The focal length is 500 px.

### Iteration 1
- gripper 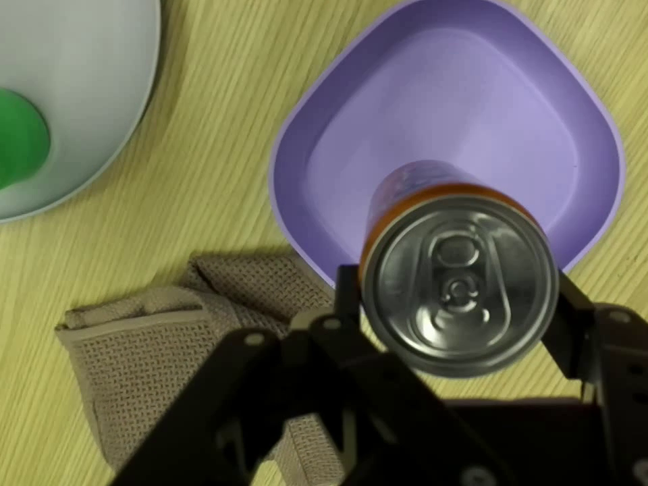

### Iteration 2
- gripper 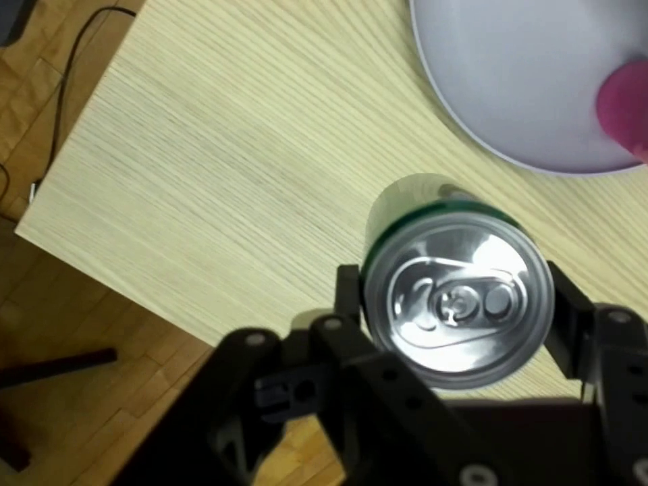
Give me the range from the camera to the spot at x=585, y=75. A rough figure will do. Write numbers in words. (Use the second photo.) Thirty-three centimetres.
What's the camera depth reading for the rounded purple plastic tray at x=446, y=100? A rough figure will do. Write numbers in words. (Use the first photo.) Thirty centimetres.
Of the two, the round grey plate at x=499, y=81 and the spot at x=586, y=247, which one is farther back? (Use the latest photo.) The spot at x=586, y=247.
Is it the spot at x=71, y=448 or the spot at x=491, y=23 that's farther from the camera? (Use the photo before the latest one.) The spot at x=71, y=448.
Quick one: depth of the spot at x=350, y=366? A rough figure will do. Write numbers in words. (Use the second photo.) Ten centimetres.
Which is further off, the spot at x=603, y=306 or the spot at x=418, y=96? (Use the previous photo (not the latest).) The spot at x=418, y=96.
